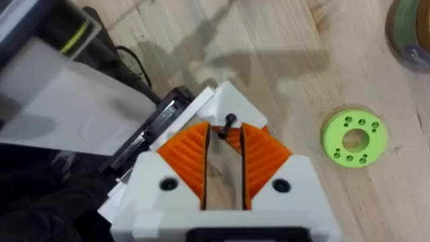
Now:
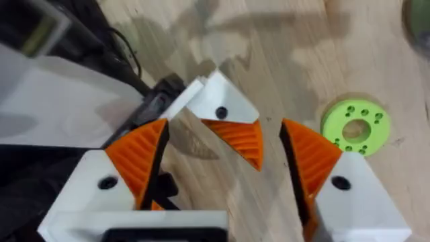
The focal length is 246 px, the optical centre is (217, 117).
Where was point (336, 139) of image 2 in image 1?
[337, 149]
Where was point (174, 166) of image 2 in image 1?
hidden
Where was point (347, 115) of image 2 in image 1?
[345, 125]
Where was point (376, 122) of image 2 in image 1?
[373, 130]
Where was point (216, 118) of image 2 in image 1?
[227, 124]
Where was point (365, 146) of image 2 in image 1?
[365, 155]
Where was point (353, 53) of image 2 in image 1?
[345, 68]
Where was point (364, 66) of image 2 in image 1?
[357, 80]
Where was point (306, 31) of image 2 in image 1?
[300, 49]
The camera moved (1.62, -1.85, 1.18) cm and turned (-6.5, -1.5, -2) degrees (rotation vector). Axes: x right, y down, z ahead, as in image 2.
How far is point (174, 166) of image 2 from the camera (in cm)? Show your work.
Match in image 1: hidden, so can't triangulate
Depth ≈ 43.6 cm
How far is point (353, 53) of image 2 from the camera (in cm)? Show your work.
Match in image 1: (345, 68)
Lens distortion: small
Without the rotation = (345, 68) rotated by (6.5, 1.5, 2) degrees = (359, 42)
Shift in y = 42 - 53 = -11 px
Pixels from centre = 42 - 117 = -75 px
Depth = (focal length × move down - pixels from centre × move ahead) / shift = (246 × (-1.85) - (-75) × 1.18) / (-11) = (-455.1 - (-88.5)) / (-11) = -366.6 / (-11) = 33.3 cm
